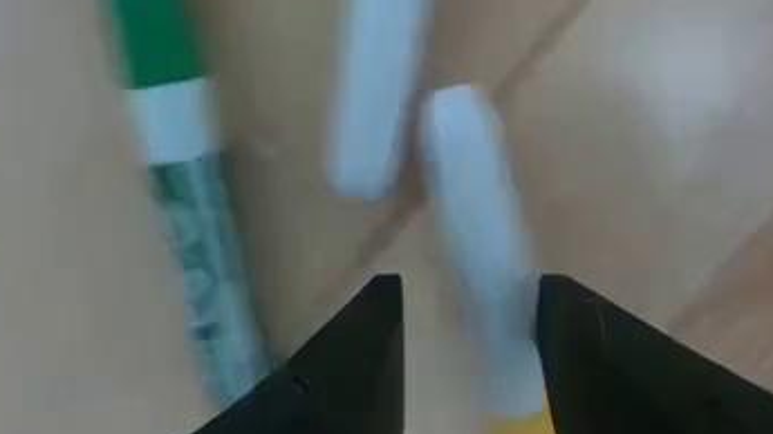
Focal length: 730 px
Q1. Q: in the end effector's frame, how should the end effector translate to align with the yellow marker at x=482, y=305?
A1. Right 0.2cm and down 0.4cm.

